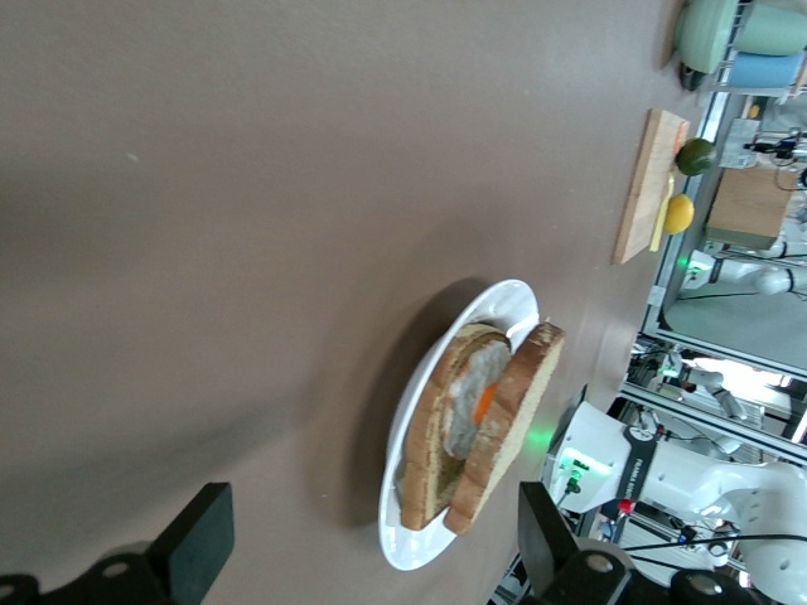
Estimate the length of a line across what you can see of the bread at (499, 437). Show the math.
Physical size ≈ 15.8 cm
Edges: (459, 533), (548, 324)
Size in the image = √((548 − 459)² + (533 − 324)²) = 227 px
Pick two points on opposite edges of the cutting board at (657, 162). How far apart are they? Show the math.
Physical size ≈ 23.6 cm
Edges: (634, 254), (670, 113)
Size in the image = √((670 − 634)² + (254 − 113)²) = 146 px
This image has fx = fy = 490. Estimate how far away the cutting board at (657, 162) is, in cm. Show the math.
Depth = focal length × physical size ÷ size in the image = 490 × 23.6 ÷ 146 = 79.2 cm
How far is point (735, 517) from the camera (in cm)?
76.1
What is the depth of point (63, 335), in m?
0.143
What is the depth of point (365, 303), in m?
0.262
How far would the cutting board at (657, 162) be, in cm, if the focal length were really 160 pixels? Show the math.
Depth = focal length × physical size ÷ size in the image = 160 × 23.6 ÷ 146 = 25.9 cm
